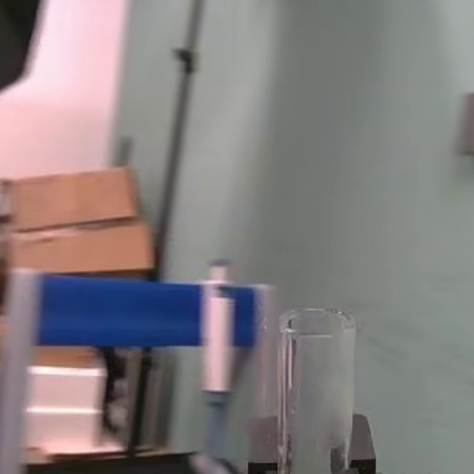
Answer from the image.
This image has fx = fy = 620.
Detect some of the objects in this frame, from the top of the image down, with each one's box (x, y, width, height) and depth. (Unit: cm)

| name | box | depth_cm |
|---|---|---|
| cardboard box | [9, 167, 130, 65] | 178.7 |
| cardboard box | [9, 220, 145, 54] | 183.9 |
| white storage box | [27, 409, 73, 45] | 169.8 |

